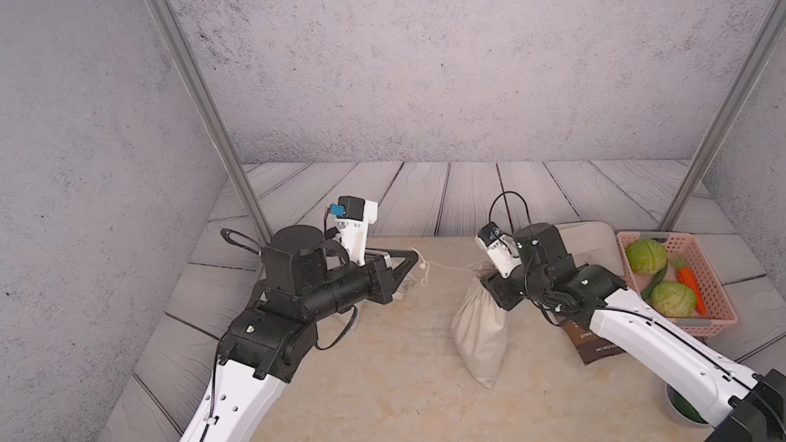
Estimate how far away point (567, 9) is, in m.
0.820
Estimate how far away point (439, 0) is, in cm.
81.1
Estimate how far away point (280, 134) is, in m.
1.020
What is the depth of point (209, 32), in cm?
84.5
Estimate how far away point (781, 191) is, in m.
0.836
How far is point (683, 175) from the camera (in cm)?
110.7
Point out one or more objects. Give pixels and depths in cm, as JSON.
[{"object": "orange carrot", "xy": [686, 275], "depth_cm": 110.4}, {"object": "green cucumber", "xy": [658, 276], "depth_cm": 111.8}]
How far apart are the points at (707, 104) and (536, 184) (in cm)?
42.6
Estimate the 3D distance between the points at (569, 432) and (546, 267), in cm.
45.5
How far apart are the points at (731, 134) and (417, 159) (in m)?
0.752
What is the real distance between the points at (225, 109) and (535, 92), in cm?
71.8
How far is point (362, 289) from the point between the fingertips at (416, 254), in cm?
11.6
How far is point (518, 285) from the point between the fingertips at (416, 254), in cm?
17.7
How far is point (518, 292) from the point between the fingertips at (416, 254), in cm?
18.3
